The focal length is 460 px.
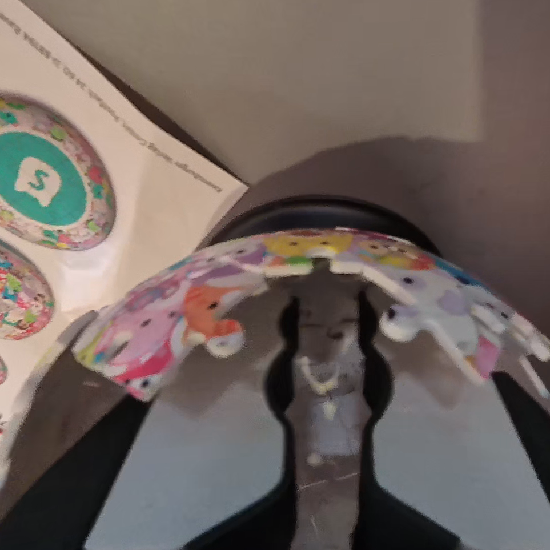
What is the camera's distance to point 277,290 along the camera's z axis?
0.120 meters

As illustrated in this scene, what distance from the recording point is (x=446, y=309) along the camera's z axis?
7.2 centimetres

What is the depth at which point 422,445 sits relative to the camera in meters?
0.072

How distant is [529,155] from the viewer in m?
0.120

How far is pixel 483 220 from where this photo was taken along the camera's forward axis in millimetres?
132

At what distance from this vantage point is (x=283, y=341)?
103 mm

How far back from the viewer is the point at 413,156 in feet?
0.411

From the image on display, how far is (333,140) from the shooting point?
0.126 metres

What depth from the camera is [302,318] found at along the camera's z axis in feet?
0.502
